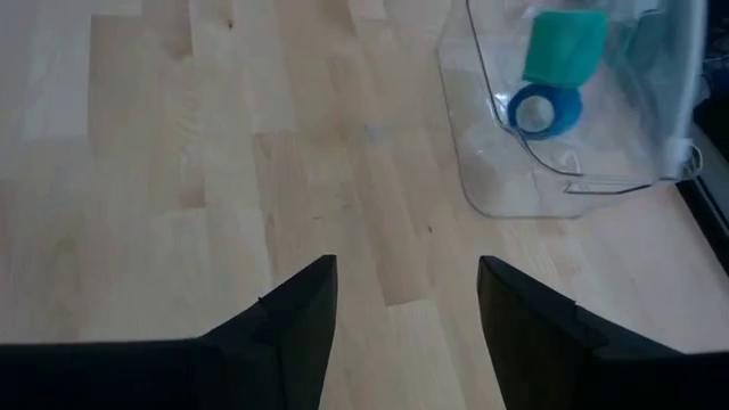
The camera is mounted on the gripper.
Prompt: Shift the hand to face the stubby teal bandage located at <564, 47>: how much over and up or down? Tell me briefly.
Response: Go 14 cm to the right and 7 cm up.

